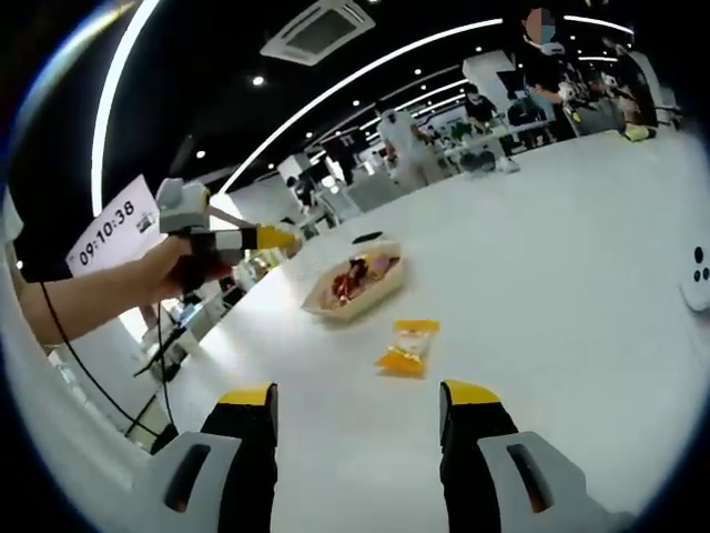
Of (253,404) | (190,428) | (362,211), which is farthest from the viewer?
(362,211)

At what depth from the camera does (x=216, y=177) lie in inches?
159.78

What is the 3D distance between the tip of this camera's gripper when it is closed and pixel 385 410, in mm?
88

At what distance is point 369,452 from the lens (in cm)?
15.2

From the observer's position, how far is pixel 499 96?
2.724 metres

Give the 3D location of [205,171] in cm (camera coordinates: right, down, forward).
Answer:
(-310.9, -209.9, 369.1)

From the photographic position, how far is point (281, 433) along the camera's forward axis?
8.22 inches

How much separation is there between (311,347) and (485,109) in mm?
4149

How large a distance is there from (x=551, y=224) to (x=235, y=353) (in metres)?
0.674

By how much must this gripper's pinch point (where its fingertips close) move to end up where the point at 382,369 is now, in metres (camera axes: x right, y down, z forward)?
(0.013, 0.045, 0.107)

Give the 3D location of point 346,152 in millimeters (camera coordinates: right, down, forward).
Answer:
(-159, -1574, 2737)

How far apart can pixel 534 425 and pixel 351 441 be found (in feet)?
0.492

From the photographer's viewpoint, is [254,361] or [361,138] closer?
[254,361]

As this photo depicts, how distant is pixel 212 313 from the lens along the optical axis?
2056 mm

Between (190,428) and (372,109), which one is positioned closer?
(190,428)

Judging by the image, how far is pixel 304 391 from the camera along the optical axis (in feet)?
0.855

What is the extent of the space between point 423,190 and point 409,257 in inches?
26.35

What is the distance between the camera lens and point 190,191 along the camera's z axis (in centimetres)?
22.7

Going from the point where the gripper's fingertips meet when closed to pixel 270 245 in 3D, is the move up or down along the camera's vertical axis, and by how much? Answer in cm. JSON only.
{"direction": "up", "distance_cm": 9.1}

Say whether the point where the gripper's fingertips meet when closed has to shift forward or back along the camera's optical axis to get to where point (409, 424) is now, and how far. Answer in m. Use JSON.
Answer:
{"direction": "forward", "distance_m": 0.032}

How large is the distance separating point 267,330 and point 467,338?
432 millimetres

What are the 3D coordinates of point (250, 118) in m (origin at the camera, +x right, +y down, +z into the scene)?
(-1.858, -2.676, 3.040)

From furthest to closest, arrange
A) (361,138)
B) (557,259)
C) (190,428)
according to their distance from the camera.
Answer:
1. (361,138)
2. (190,428)
3. (557,259)

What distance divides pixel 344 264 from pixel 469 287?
0.971 ft

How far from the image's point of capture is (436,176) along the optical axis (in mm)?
2198

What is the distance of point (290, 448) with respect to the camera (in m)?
0.186

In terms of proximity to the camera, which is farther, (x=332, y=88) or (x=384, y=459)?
(x=332, y=88)
